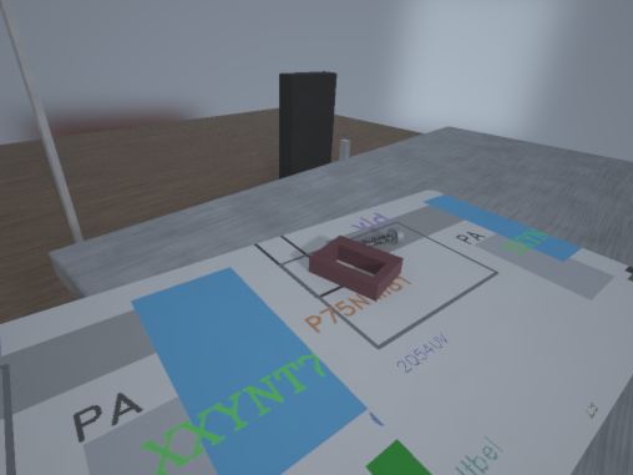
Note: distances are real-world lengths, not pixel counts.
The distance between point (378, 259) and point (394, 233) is 2.6 inches.
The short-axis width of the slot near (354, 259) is 1.1 inches.
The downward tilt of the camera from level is 29 deg.
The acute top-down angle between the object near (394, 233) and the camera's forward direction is 58 deg.
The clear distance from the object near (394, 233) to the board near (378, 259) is 0.2 inches.
